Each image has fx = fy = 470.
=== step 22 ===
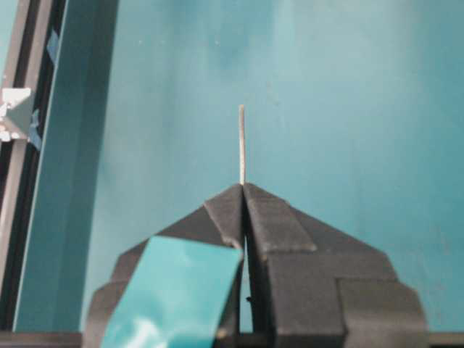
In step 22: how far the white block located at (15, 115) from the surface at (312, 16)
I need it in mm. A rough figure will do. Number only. 199
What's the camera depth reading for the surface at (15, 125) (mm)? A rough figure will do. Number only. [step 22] 228
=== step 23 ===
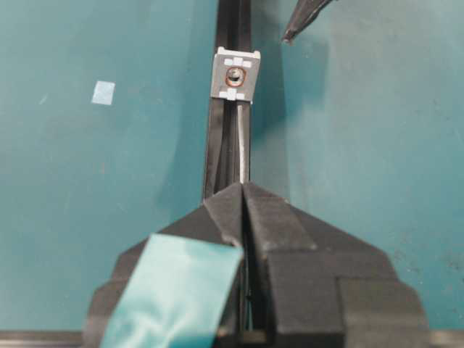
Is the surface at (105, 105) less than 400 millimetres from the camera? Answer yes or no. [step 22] yes
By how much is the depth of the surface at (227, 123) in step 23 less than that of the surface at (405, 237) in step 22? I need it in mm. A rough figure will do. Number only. 50
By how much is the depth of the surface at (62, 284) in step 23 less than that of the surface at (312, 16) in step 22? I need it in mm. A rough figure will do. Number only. 115
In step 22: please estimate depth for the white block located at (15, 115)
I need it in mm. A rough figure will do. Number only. 226
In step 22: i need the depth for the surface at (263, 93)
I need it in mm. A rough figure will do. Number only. 298
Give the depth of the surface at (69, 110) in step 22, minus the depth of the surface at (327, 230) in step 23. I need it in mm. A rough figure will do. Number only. 193
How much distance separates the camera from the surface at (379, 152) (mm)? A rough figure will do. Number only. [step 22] 289
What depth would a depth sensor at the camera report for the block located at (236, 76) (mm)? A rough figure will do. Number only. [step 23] 215
